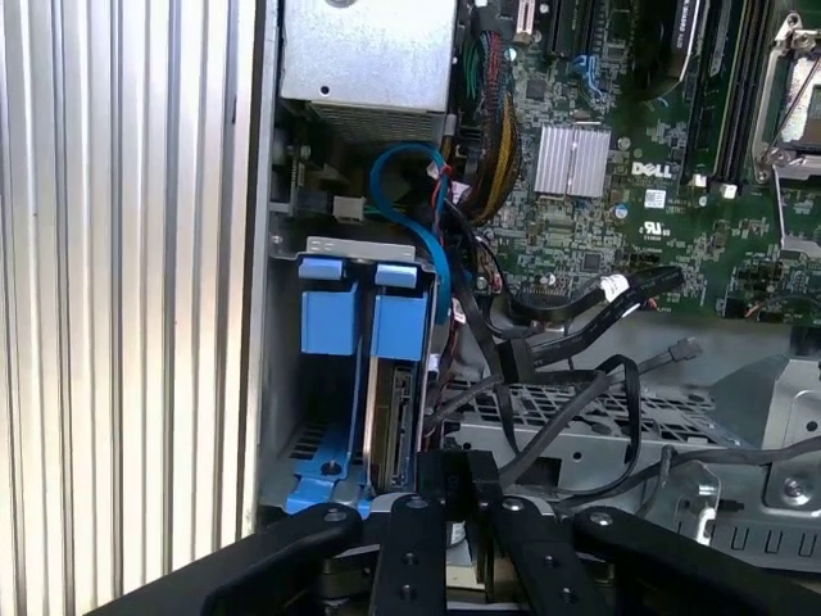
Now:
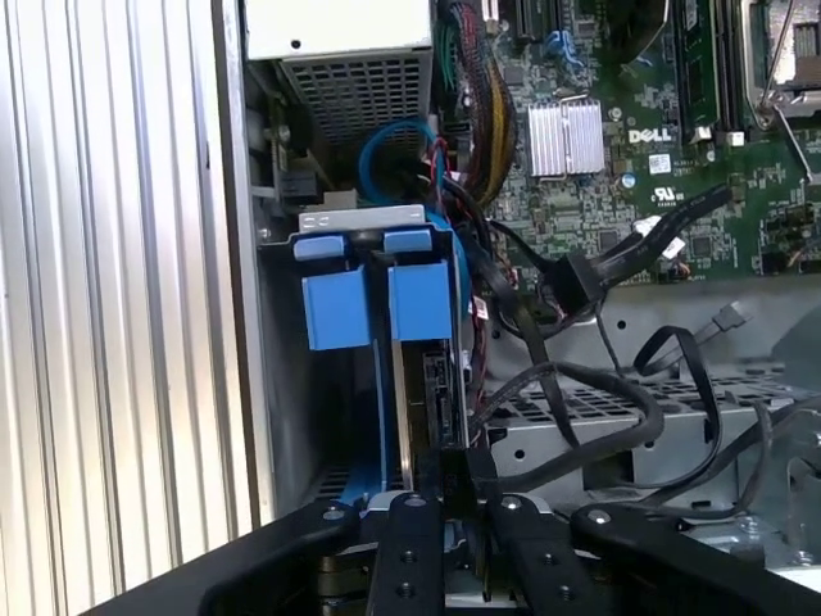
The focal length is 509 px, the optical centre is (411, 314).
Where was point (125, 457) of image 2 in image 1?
[131, 376]
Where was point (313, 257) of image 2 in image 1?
[314, 277]
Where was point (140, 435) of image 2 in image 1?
[146, 360]
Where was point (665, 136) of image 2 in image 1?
[666, 173]
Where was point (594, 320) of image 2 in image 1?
[562, 329]
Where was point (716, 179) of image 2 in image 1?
[703, 223]
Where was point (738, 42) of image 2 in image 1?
[755, 96]
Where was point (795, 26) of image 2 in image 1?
[815, 86]
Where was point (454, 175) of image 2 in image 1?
[458, 189]
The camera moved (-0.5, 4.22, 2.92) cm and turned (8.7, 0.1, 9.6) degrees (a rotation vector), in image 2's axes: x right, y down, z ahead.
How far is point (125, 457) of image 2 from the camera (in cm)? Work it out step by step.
Same point in image 1: (131, 376)
Lens distortion: small
Corrected for the turn = (131, 376) rotated by (-8.7, -0.1, -9.6) degrees = (141, 505)
Disparity in y = 505 - 457 = 48 px
Pixels from centre = 505 - 314 = 191 px
Depth = (focal length * move down - pixels from centre * move ahead) / disparity = (509 * 4.22 - 191 * 2.92) / 48 = (2147.98 - 557.72) / 48 = 1590.26 / 48 = 33.1 cm
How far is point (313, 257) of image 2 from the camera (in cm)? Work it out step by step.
Same point in image 1: (314, 277)
Lens distortion: small
Corrected for the turn = (314, 277) rotated by (-8.7, -0.1, -9.6) degrees = (314, 371)
Disparity in y = 371 - 257 = 114 px
Pixels from centre = 371 - 314 = 57 px
Depth = (focal length * move down - pixels from centre * move ahead) / disparity = (509 * 4.22 - 57 * 2.92) / 114 = (2147.98 - 166.44) / 114 = 1981.54 / 114 = 17.4 cm
